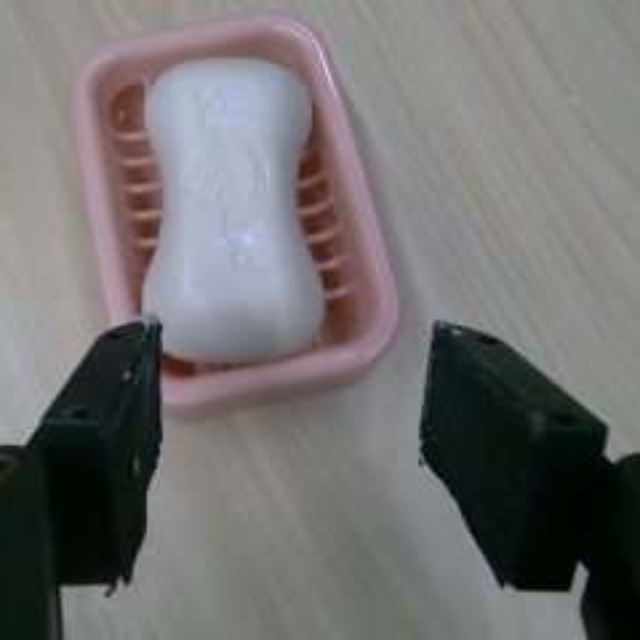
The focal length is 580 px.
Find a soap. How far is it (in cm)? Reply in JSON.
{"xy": [233, 212], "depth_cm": 16.3}
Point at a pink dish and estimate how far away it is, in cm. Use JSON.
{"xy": [366, 286], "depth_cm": 17.8}
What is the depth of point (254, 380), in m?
0.166
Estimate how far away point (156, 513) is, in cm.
18.4
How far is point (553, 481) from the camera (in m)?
0.069
